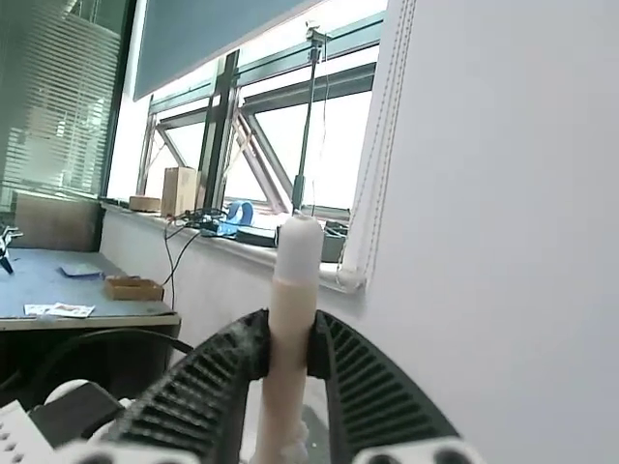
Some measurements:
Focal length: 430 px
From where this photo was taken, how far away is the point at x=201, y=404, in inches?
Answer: 3.5 in.
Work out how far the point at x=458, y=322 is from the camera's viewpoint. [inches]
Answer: Approximately 21.8 in.
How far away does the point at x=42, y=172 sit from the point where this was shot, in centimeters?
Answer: About 189.6 cm from the camera.
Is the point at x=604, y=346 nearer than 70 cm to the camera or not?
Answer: yes
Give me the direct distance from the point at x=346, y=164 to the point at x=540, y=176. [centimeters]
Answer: Around 53.8 cm.
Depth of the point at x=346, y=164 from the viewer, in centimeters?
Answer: 98.6 cm or so.
